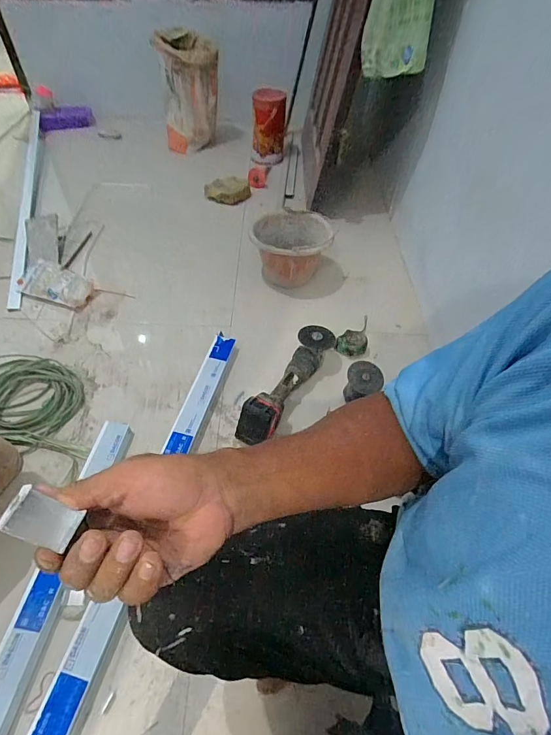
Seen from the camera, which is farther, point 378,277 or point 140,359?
point 378,277

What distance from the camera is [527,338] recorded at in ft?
0.771

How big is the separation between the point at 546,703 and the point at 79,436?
93.8 cm

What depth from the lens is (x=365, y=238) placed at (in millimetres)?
1433

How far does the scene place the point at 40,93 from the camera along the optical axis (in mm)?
1872

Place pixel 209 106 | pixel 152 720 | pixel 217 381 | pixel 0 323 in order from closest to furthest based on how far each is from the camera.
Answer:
pixel 152 720
pixel 217 381
pixel 0 323
pixel 209 106

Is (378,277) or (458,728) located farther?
(378,277)

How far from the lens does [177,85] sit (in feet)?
5.254

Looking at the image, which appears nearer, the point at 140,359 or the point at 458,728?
the point at 458,728

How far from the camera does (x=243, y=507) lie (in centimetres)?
28.5

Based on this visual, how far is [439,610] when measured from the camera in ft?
0.802

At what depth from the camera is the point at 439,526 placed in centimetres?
27.5

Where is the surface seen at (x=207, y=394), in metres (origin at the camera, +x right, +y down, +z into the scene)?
(-0.179, 0.076, 0.967)

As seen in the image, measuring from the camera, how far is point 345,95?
116.1cm

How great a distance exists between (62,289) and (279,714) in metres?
1.193

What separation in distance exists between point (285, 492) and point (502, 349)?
18.9 cm

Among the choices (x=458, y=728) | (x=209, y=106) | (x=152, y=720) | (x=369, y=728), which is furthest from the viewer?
(x=209, y=106)

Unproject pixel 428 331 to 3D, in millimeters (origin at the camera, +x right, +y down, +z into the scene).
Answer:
(453, -99, 1170)

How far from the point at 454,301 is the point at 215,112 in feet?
4.862

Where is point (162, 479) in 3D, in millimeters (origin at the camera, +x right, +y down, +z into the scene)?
(-79, 79, 253)

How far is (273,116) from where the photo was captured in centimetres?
168.5

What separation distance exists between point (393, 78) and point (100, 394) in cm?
117.5

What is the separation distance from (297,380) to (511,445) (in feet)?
2.477
